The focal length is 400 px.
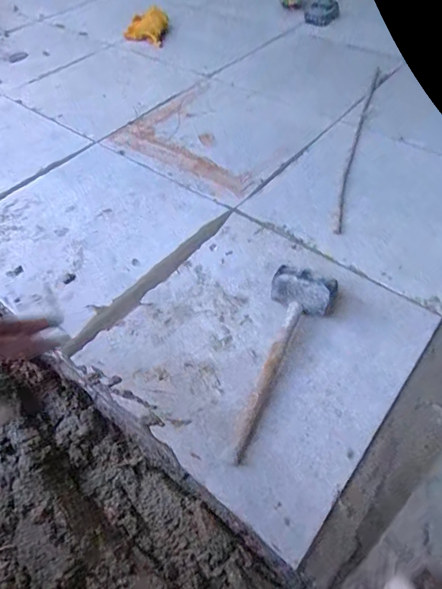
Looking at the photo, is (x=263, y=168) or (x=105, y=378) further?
(x=263, y=168)

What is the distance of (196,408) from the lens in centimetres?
51.7

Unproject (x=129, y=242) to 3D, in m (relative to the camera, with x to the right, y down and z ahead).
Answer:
(-0.170, -0.096, 0.731)

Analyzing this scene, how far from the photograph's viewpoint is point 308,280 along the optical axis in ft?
1.857

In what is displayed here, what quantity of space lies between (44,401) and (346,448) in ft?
1.373

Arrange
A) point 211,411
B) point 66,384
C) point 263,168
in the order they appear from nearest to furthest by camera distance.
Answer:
point 211,411 < point 66,384 < point 263,168

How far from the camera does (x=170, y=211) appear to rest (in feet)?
2.543

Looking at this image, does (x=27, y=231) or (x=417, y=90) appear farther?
(x=417, y=90)

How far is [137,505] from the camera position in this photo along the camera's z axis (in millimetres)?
484

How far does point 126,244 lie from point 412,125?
729 millimetres

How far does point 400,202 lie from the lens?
0.749 m

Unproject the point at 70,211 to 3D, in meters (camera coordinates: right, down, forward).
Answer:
(-0.301, -0.166, 0.790)

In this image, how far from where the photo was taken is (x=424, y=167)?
2.714ft

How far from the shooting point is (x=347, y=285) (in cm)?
62.2

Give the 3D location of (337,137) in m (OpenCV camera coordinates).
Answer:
(0.263, -0.356, 0.895)

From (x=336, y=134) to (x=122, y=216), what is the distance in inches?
20.50

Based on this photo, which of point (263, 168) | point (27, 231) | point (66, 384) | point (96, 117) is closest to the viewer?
point (66, 384)

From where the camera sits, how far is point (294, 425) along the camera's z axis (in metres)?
0.496

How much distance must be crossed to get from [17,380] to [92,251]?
25.4cm

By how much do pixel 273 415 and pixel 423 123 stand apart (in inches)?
32.48

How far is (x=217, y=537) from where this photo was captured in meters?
0.446

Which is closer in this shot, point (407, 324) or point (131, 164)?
point (407, 324)

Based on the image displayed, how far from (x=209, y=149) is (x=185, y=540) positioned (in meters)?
0.767
